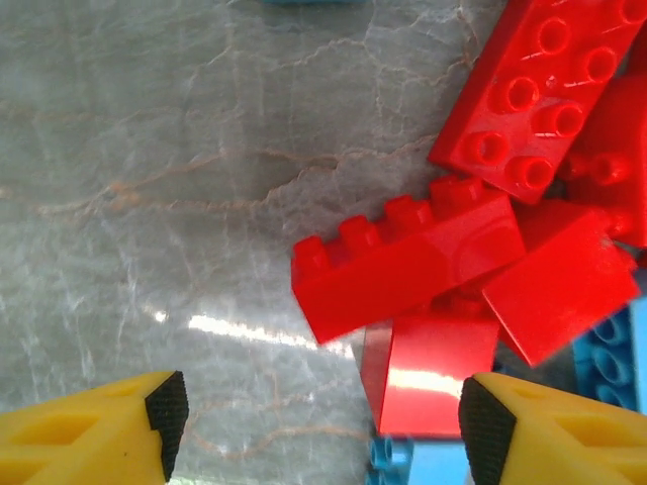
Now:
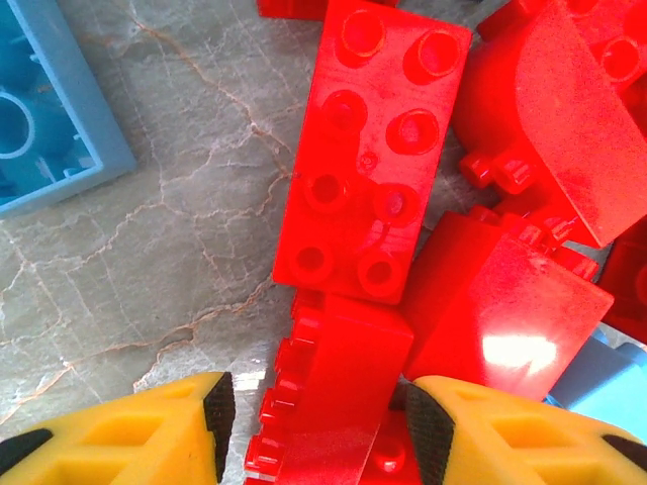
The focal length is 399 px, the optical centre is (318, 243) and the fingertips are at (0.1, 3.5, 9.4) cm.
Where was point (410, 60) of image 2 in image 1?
out of view
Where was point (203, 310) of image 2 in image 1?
[354, 148]
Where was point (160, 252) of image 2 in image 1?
[343, 84]
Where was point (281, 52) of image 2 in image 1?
out of view
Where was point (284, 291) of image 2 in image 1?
[423, 157]
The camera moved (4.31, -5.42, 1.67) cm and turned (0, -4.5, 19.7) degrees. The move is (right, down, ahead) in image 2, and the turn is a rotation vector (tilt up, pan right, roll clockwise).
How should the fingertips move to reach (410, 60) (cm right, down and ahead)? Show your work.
In image 1: out of view, so can't triangulate
Depth by eye ≈ 8.0 cm
Right of the camera = (x - centre x) · depth / focal length = (410 - 318) · 8.0 / 399 = 1.8 cm
Down from the camera = (y - centre y) · depth / focal length = (60 - 243) · 8.0 / 399 = -3.7 cm
From the fingertips = (right, down, depth) - fingertips = (1.8, -3.7, 8.0) - (0.1, 3.5, 9.4) = (1.7, -7.2, -1.4) cm
Would closing now pinch that exact spot? no
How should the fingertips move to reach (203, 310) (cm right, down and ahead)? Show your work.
In image 1: (354, 148)
Lens distortion: small
With the camera's turn undone = (354, 148) rotated by (0, 4.5, -19.7) degrees = (351, 135)
Shift in y = 135 - 310 = -175 px
Pixels from centre = 135 - 243 = -108 px
Depth = (focal length · move down - pixels from centre · move ahead) / shift = (399 · (-5.42) - (-108) · 1.67) / (-175) = (-2162.58 - (-180.36)) / (-175) = -1982.22 / (-175) = 11.3 cm
Right of the camera = (x - centre x) · depth / focal length = (203 - 318) · 11.3 / 399 = -3.3 cm
Down from the camera = (y - centre y) · depth / focal length = (310 - 243) · 11.3 / 399 = 1.9 cm
From the fingertips = (right, down, depth) - fingertips = (-3.3, 1.9, 11.3) - (0.1, 3.5, 9.4) = (-3.4, -1.6, 1.9) cm
Would closing now pinch that exact spot? no
